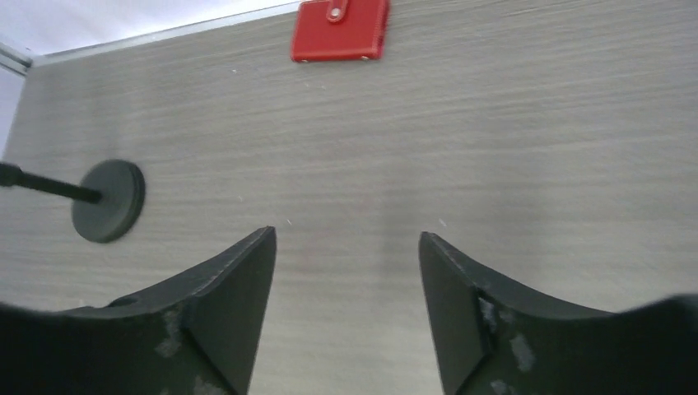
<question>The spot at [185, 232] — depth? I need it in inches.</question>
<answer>16 in</answer>
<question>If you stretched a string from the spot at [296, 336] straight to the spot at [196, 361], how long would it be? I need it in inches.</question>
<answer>11 in</answer>
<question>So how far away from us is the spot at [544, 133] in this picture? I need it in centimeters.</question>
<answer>31 cm</answer>
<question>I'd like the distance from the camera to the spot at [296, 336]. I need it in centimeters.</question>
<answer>34 cm</answer>
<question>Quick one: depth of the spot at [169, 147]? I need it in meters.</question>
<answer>0.45 m</answer>
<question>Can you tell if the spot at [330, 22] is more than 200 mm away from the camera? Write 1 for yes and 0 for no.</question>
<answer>1</answer>
